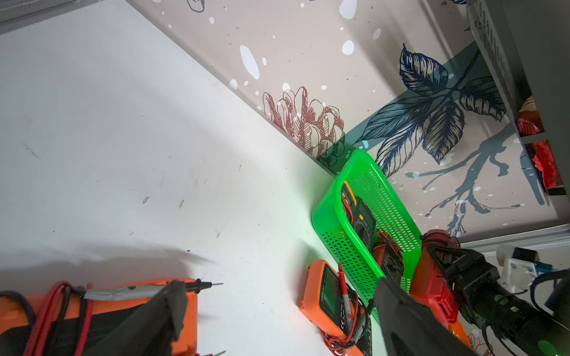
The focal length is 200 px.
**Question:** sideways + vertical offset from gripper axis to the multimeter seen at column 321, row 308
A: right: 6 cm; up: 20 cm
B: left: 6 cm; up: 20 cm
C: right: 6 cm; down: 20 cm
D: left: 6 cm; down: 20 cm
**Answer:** C

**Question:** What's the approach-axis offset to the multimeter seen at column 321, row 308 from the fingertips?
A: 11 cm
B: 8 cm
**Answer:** A

